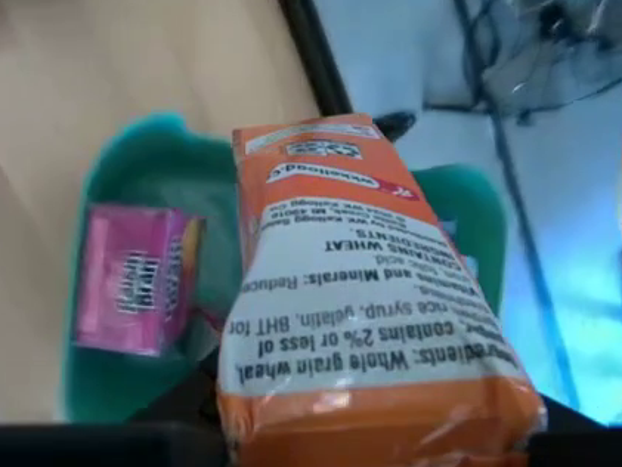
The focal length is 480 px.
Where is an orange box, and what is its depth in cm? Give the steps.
Pixel: (371, 330)
Edge pixels: (229, 314), (492, 314)
Size in the image = 492 − 229 = 263 px
Real size ≈ 3.9 cm
Depth = focal length × real size ÷ size in the image = 480 × 3.9 ÷ 263 = 7.1 cm
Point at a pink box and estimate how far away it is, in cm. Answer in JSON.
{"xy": [136, 278], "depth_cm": 22.6}
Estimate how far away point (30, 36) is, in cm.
30.2
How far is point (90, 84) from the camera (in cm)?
32.1
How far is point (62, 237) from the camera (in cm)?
32.0
